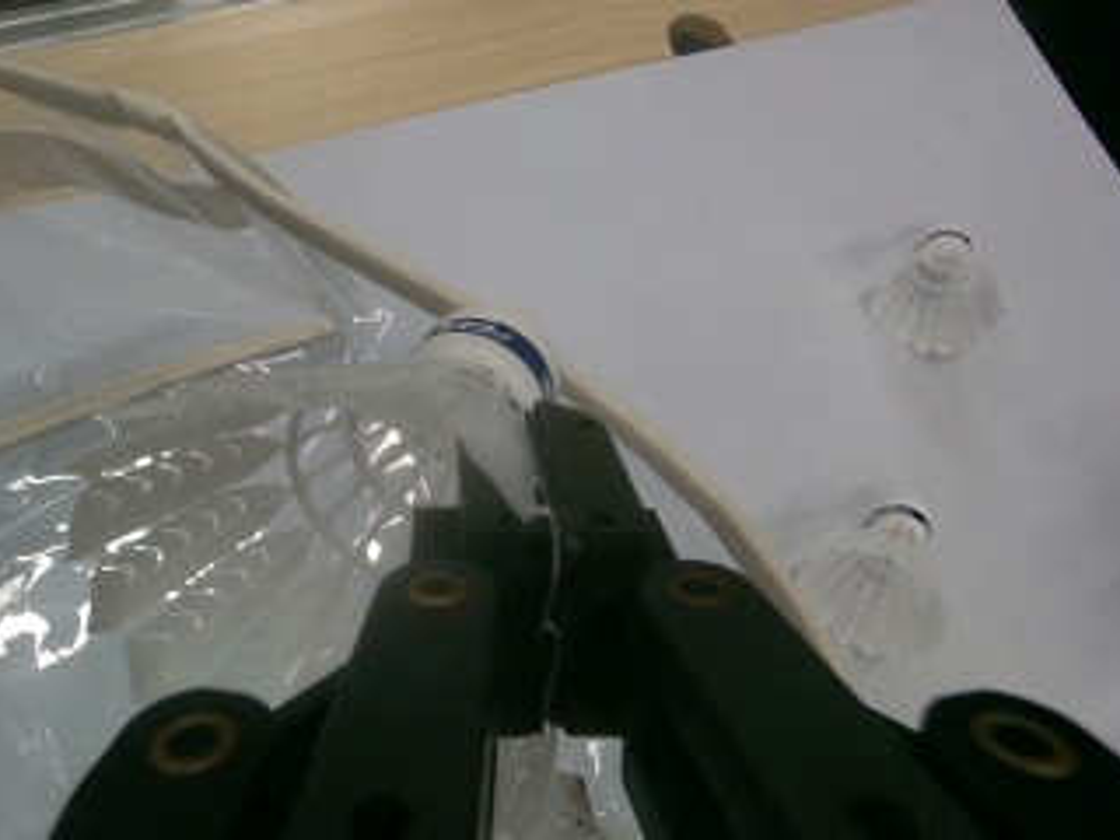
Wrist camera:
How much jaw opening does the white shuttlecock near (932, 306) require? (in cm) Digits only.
6.0
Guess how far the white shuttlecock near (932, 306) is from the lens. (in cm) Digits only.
44.4
